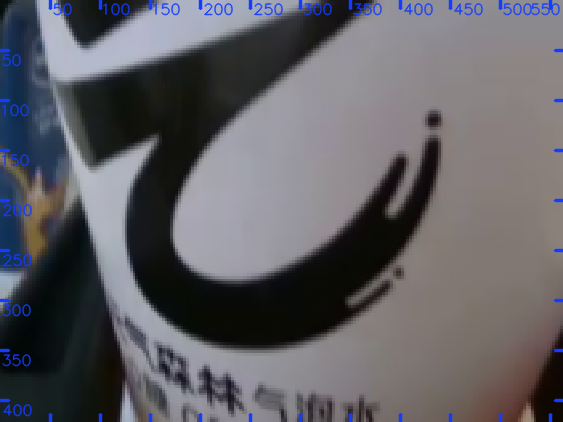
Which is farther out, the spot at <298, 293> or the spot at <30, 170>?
the spot at <30, 170>
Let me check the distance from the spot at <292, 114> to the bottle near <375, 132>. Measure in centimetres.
0.7cm
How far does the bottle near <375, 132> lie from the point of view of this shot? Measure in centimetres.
5.8cm
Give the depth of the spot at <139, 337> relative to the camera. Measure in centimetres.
7.8cm
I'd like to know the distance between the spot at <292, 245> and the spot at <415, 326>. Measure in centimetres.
1.6cm
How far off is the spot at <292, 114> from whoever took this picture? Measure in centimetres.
5.7cm
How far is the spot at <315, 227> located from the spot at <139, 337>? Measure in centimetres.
2.8cm
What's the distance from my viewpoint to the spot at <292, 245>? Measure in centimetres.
6.4cm
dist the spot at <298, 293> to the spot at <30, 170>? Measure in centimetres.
36.2cm
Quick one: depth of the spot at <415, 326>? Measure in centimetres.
6.9cm
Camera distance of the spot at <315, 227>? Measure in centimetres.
6.2cm
